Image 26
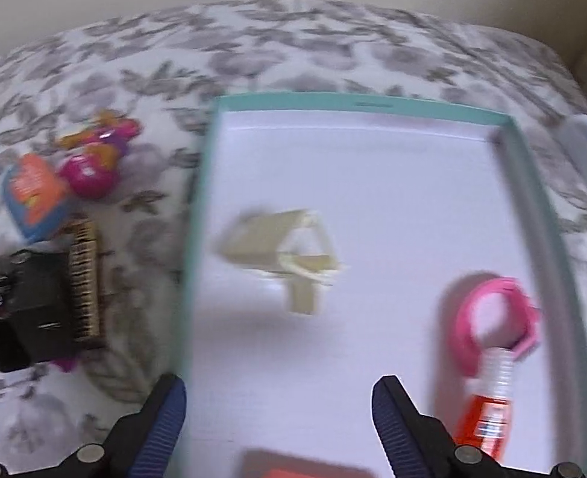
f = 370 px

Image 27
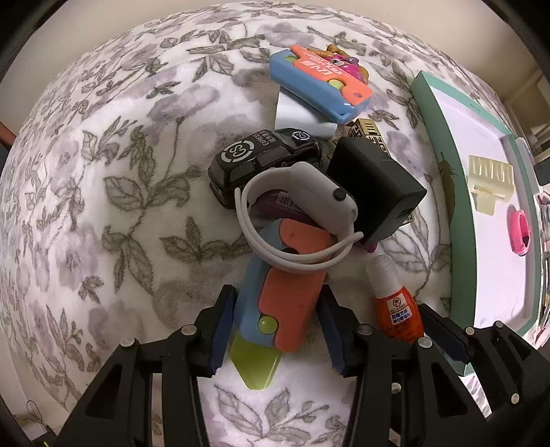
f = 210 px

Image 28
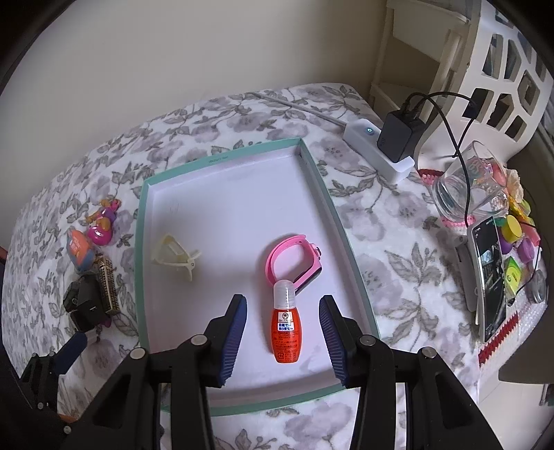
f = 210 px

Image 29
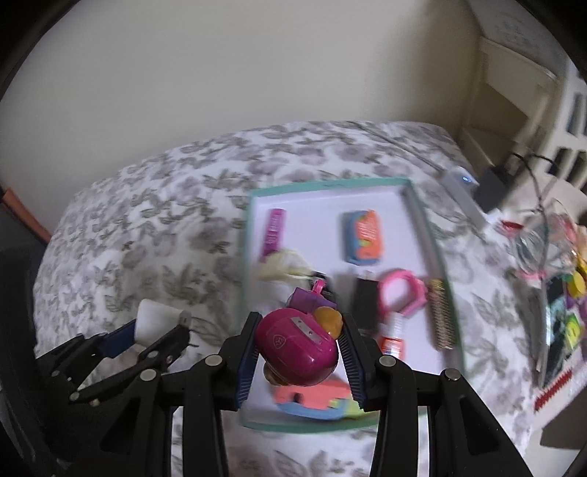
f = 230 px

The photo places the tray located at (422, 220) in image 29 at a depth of 10in.
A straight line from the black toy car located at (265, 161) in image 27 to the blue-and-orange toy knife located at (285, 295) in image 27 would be 3in long.
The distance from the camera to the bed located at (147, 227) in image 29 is 13in.
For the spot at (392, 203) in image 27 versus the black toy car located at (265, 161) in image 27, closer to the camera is the spot at (392, 203) in image 27.
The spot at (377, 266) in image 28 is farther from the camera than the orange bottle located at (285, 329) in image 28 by 2in.
